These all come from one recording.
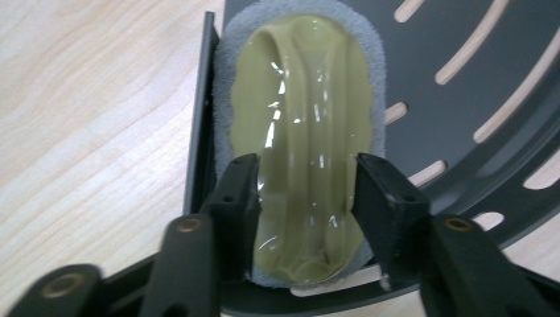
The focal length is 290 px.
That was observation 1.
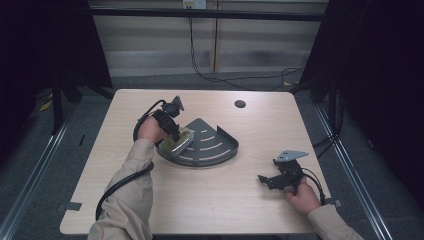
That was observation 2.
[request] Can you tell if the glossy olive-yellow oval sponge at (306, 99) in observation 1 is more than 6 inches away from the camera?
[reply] Nope.
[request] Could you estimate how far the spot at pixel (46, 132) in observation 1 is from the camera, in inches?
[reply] 5.8
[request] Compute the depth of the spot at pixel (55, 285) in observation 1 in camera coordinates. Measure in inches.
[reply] 2.2
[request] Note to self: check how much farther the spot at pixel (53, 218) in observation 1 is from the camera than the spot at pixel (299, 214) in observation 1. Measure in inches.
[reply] 2.1
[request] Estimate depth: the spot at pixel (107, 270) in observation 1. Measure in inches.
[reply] 6.2
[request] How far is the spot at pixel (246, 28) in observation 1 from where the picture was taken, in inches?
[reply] 5.1
